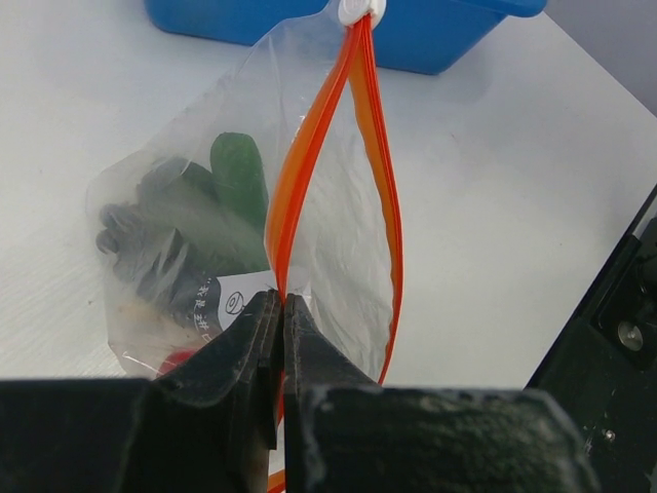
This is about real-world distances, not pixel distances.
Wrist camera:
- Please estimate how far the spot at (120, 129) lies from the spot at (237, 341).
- 33.9 centimeters.
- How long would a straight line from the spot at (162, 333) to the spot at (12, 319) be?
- 15.4 centimeters.
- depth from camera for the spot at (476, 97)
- 53.2 centimeters.
